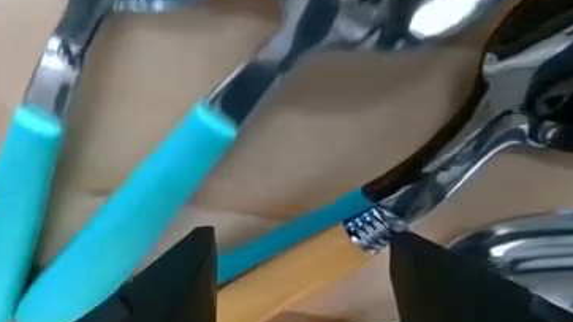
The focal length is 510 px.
The lateral and vertical move bringing the gripper in line with the teal handle @ (98, 260) is 0.053 metres to the left and 0.013 metres down.
The forward offset of the teal handle @ (98, 260) from the gripper's fingertips along the gripper's pointing direction is 0.015 metres.
